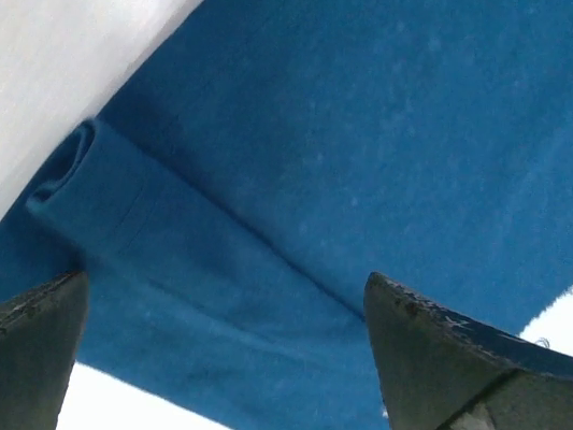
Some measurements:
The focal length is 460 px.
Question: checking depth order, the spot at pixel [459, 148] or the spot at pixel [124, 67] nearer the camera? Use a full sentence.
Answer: Depth-wise, of the spot at pixel [459, 148] and the spot at pixel [124, 67], the nearer is the spot at pixel [124, 67].

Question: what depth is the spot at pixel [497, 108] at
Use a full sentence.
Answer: Along the camera's viewing axis, the spot at pixel [497, 108] is 21.8 cm out.

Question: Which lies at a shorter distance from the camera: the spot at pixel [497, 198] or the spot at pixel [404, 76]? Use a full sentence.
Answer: Between the spot at pixel [497, 198] and the spot at pixel [404, 76], the one that comes first in depth is the spot at pixel [404, 76].

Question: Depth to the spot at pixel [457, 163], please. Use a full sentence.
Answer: The camera is separated from the spot at pixel [457, 163] by 22.1 cm.

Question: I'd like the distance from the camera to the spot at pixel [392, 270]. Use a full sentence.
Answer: The picture puts the spot at pixel [392, 270] at a depth of 23.1 cm.

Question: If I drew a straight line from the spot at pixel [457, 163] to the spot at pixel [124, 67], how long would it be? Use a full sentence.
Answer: The direct distance between the spot at pixel [457, 163] and the spot at pixel [124, 67] works out to 15.4 cm.

